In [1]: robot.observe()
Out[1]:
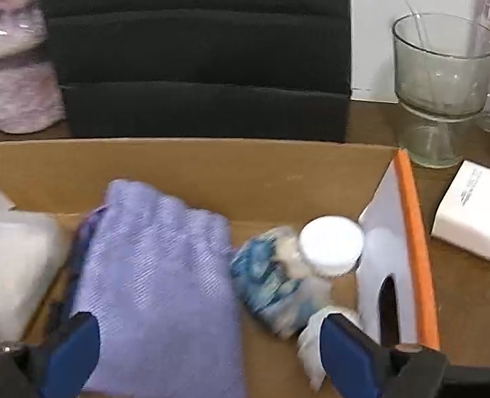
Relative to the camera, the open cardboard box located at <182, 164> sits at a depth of 33.8 centimetres.
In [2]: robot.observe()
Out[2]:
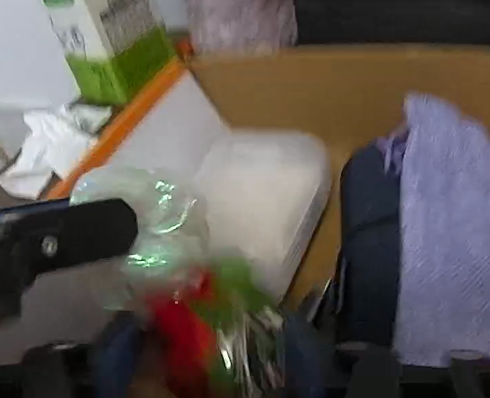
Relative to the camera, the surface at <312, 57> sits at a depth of 27.1 centimetres.
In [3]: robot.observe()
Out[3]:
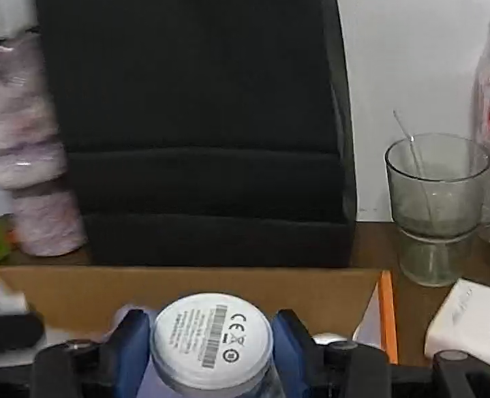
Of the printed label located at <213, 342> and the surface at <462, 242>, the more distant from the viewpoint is the surface at <462, 242>.
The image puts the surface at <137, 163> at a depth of 42.9 centimetres.
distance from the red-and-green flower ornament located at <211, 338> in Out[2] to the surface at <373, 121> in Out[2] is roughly 18.5 centimetres
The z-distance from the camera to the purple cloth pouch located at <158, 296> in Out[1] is 28.2 centimetres.
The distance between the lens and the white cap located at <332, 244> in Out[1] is 32.0 centimetres.
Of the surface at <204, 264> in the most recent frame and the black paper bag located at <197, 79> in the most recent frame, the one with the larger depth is the surface at <204, 264> in the most recent frame.
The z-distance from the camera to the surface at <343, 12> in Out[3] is 42.2 centimetres.
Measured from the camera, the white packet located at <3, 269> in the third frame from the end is 29.7 centimetres away.
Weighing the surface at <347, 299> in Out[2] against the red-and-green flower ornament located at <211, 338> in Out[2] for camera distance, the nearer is the red-and-green flower ornament located at <211, 338> in Out[2].
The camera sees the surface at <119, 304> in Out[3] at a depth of 37.8 centimetres.
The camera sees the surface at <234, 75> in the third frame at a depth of 36.5 centimetres.
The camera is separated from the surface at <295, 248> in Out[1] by 31.2 centimetres.
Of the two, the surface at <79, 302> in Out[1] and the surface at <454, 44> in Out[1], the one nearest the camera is the surface at <79, 302> in Out[1].
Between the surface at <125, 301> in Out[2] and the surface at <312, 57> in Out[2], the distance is 17.4 centimetres.
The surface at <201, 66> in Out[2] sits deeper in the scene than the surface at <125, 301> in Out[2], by 14.0 centimetres.
